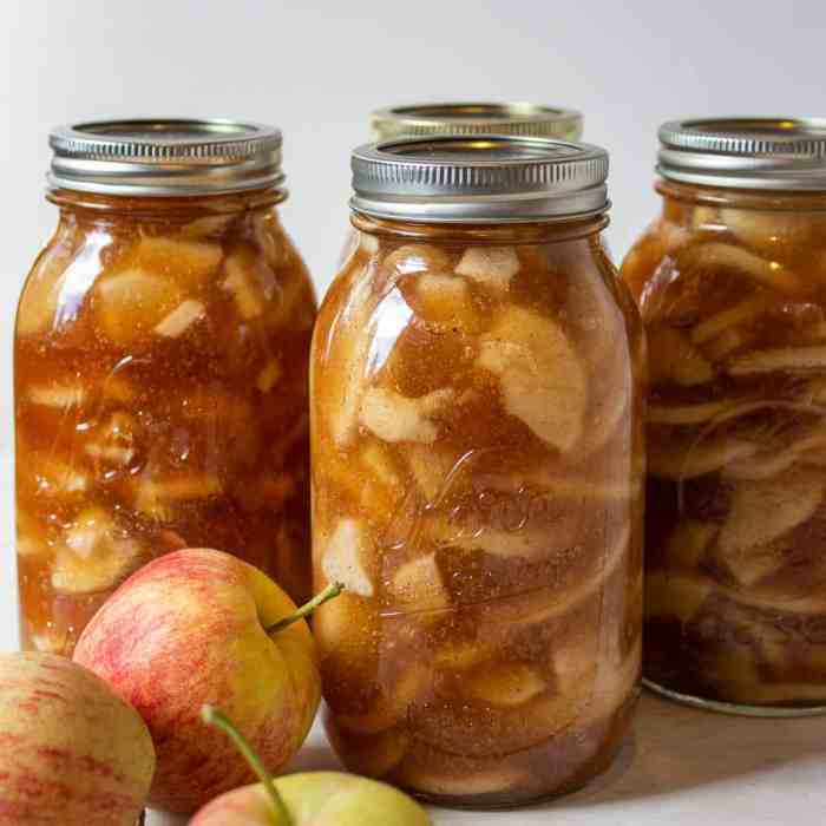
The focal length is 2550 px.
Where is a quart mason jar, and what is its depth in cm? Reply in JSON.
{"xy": [480, 476], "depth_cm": 71.3}
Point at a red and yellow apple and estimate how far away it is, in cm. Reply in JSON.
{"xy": [207, 662], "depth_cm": 70.9}
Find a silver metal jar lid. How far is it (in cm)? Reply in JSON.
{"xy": [478, 179], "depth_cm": 69.9}
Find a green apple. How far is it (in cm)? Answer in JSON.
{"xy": [307, 797], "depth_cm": 65.3}
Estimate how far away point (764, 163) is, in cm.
76.6
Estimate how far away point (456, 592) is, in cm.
72.2
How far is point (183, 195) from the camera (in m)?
0.765
